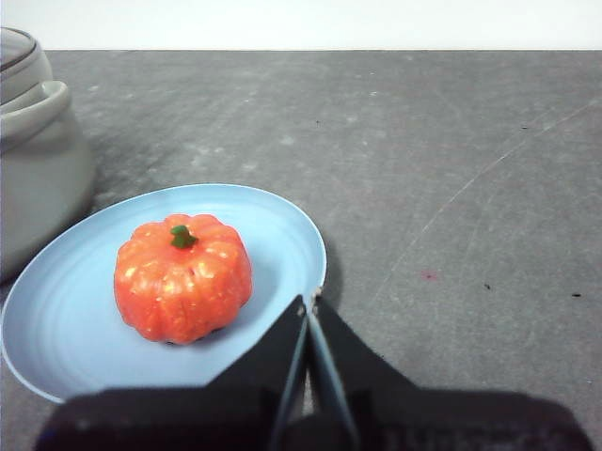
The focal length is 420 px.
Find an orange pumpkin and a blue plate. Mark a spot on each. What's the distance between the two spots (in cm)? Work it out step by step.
Orange pumpkin: at (182, 268), depth ≈ 22.9 cm
Blue plate: at (70, 347), depth ≈ 25.5 cm
Offset in the image plane ≈ 9.0 cm
Depth offset = 25.5 − 22.9 = 2.6 cm
Distance = √(offset in the image plane² + depth offset²) = √(9.0² + 2.6²) = 9.4 cm
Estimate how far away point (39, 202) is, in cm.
29.2
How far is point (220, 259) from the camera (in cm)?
23.7
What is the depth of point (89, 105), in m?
0.584
